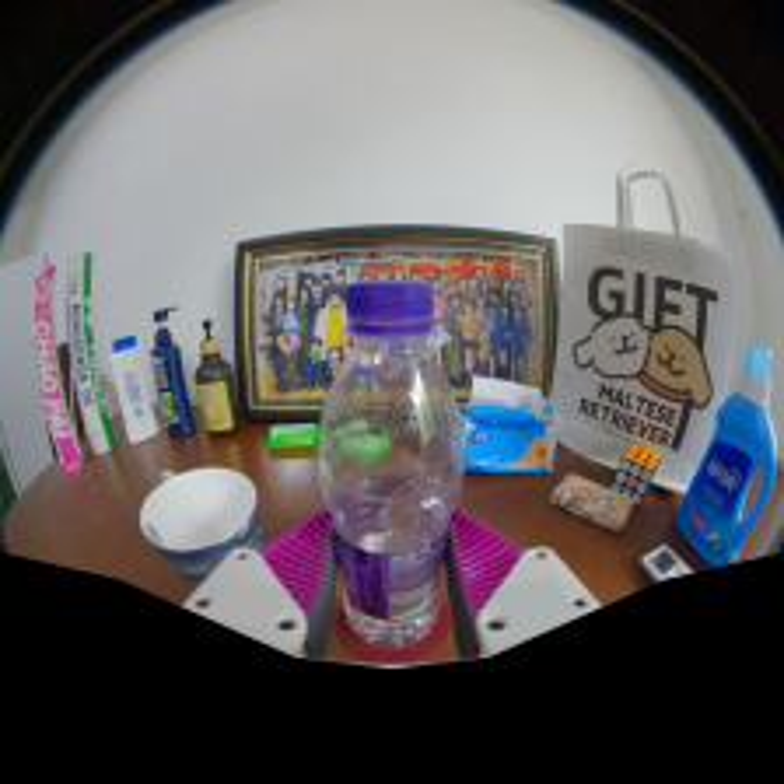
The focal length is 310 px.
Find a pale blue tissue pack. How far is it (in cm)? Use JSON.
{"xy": [509, 432], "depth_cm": 38.4}
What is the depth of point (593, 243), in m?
0.325
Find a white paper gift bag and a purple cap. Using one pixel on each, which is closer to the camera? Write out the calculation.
White paper gift bag: pixel (652, 351), depth ≈ 28.6 cm
Purple cap: pixel (390, 309), depth ≈ 8.9 cm
Comparison: 8.9 < 28.6
Answer: purple cap
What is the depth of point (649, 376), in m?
0.296
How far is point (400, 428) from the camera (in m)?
0.090
